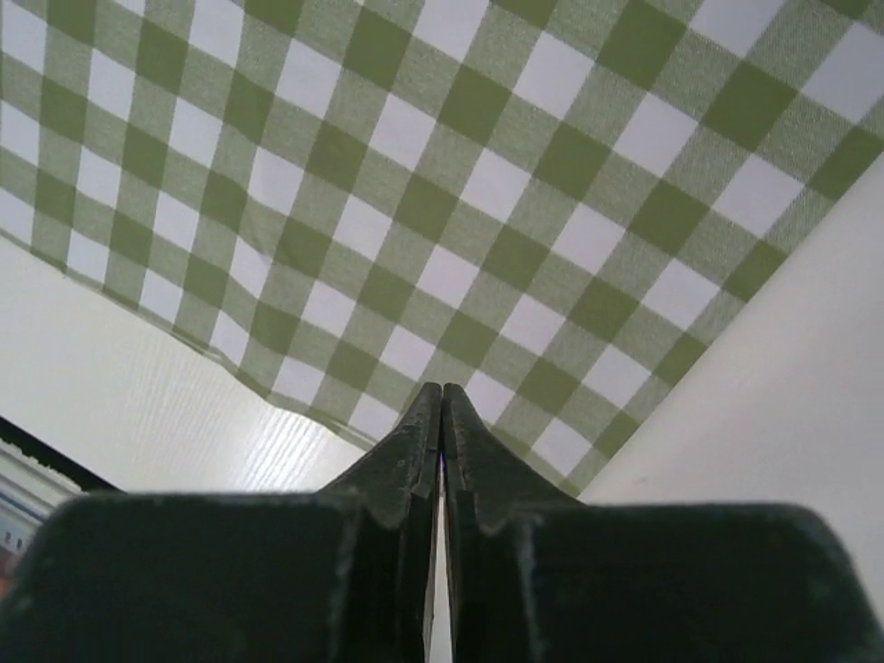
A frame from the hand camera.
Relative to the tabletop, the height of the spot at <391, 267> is 0 mm.
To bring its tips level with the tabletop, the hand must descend 122 mm.
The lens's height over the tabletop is 246 mm.
